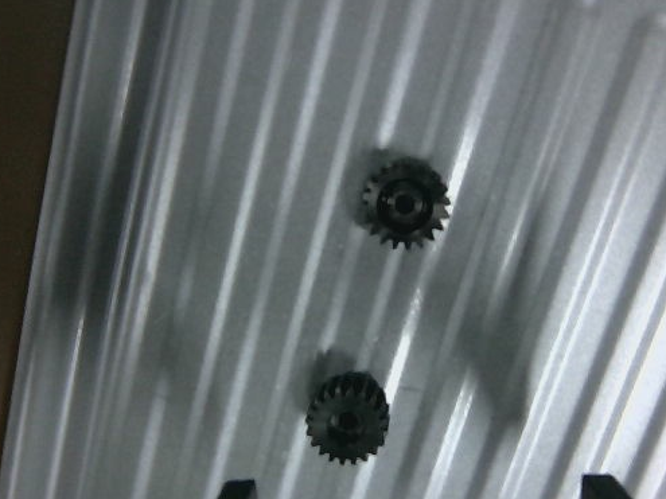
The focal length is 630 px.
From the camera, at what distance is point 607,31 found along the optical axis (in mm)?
145

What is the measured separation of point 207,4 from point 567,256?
0.11m

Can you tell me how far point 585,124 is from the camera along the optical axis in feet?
0.49

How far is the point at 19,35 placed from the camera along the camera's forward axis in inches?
6.34

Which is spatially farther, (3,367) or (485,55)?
(3,367)

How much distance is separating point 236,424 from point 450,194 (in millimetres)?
84

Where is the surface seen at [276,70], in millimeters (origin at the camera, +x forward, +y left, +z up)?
(153, 13, 43)

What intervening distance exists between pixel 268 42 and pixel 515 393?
0.357 feet

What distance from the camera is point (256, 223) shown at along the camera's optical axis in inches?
6.32

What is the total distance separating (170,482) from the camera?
0.18m

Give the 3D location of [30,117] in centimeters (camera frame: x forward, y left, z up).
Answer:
(16.4, 7.6, 3.3)

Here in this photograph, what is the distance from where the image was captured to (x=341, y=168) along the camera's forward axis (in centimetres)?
15.6

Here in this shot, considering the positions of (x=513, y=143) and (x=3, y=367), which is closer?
(x=513, y=143)

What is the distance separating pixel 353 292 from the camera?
16.1 cm

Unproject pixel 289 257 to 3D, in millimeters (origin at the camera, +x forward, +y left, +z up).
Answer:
(161, 11, -2)

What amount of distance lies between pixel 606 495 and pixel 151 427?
117 mm

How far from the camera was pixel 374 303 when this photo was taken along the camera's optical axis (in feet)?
0.53

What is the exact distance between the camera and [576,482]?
16.5 cm

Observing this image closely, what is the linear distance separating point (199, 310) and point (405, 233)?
5.9 centimetres

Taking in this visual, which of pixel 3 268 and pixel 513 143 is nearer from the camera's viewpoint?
pixel 513 143
